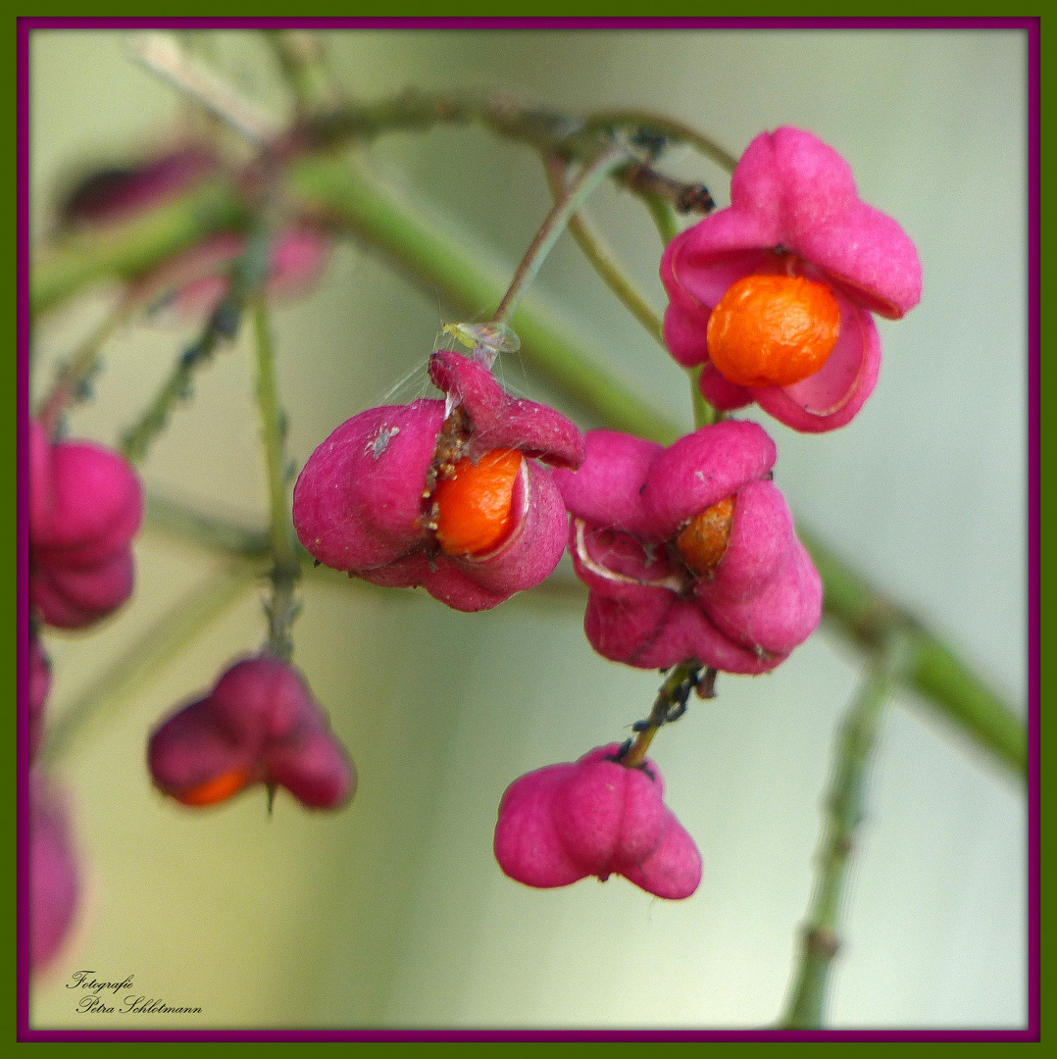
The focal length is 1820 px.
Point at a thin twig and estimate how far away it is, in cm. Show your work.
Location: (839, 843)
Opposite edges: (797, 1028), (893, 643)
Size in pixels = √((893 - 797)² + (1028 - 643)²) = 397 px
Physical size ≈ 2.0 cm
Distance = focal length · physical size / size in pixels = 1820 · 2.0 / 397 = 9.2 cm
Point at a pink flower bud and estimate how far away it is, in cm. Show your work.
Location: (801, 245)
Opposite edges: (786, 126), (798, 428)
Size in pixels = √((798 - 786)² + (428 - 126)²) = 302 px
Physical size ≈ 1.3 cm
Distance = focal length · physical size / size in pixels = 1820 · 1.3 / 302 = 7.8 cm
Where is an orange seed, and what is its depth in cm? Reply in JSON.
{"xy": [774, 329], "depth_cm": 7.8}
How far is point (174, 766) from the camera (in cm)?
9.0
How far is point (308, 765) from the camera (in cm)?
9.2
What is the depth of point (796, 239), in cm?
7.9
